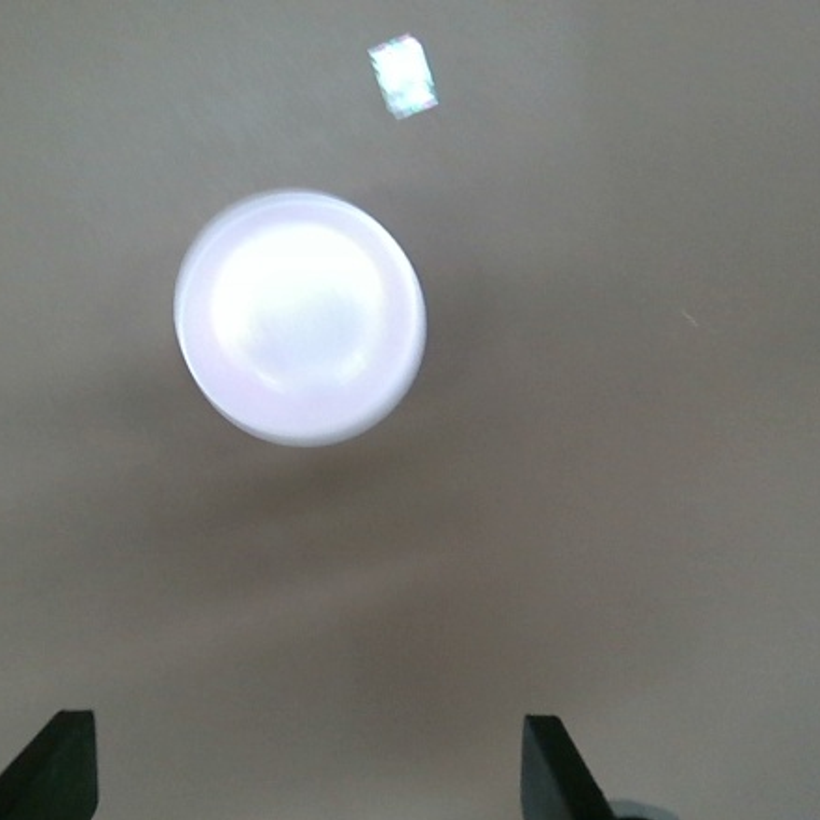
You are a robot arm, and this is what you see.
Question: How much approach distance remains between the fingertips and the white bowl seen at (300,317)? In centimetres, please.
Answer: 24 centimetres

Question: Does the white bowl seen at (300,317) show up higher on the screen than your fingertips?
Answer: Yes

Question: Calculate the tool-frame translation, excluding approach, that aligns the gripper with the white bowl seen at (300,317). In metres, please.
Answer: Left by 0.02 metres; up by 0.12 metres

